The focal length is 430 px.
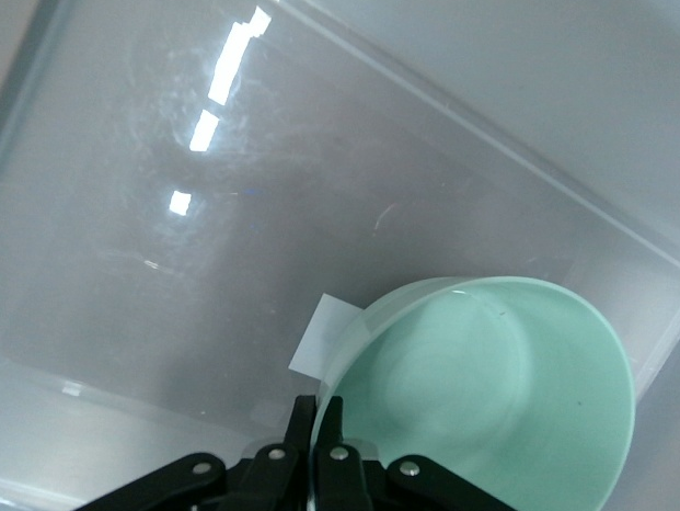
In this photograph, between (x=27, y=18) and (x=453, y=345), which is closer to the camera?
(x=27, y=18)

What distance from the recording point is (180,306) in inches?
6.38

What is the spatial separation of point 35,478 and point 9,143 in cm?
12.6

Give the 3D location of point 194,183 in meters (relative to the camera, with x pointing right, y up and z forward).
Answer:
(-0.053, 0.026, 0.155)

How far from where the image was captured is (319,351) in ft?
0.572

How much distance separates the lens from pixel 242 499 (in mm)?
91

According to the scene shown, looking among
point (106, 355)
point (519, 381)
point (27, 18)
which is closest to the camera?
point (27, 18)

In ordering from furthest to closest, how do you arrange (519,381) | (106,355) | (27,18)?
(519,381), (106,355), (27,18)

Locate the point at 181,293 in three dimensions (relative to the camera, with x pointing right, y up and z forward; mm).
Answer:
(-60, -14, 161)

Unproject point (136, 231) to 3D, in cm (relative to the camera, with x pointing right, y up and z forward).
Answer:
(-7.4, 0.9, 15.4)

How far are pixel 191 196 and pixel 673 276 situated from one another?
0.218 m

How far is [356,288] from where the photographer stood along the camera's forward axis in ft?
0.566

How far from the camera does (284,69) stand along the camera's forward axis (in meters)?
0.151

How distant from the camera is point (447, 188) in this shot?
0.558 ft

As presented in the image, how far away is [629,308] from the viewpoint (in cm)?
19.5

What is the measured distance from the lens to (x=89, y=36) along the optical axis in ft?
0.461

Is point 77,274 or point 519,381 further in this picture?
point 519,381

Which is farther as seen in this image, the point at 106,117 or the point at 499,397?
the point at 499,397

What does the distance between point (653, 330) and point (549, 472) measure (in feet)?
0.294

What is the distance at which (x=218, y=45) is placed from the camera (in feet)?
0.481

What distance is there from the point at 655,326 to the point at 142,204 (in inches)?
9.17

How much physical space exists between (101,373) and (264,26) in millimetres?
141

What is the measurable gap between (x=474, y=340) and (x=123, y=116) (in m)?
0.157
